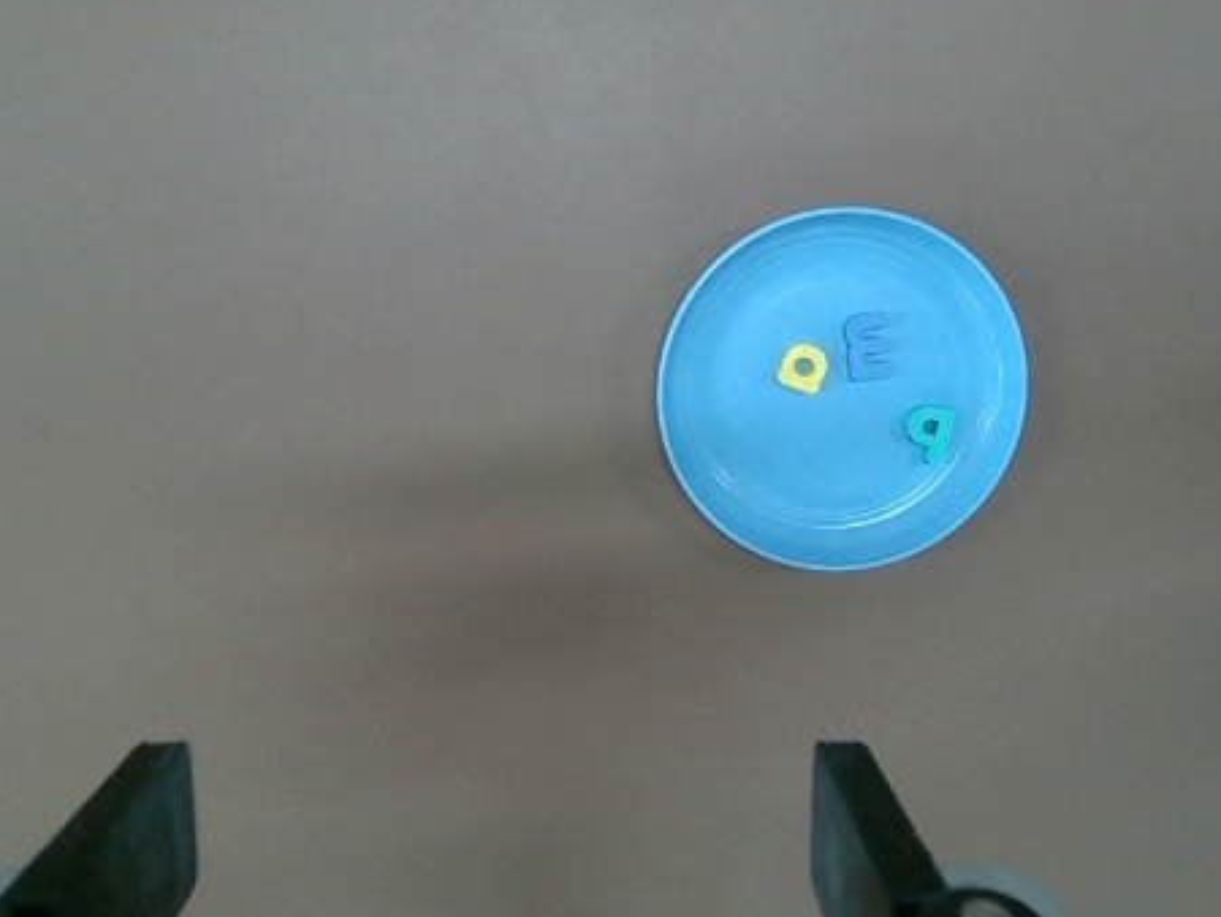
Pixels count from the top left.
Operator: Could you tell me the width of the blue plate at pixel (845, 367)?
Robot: 7.7 inches.
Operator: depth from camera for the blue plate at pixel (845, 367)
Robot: 22.6 inches.
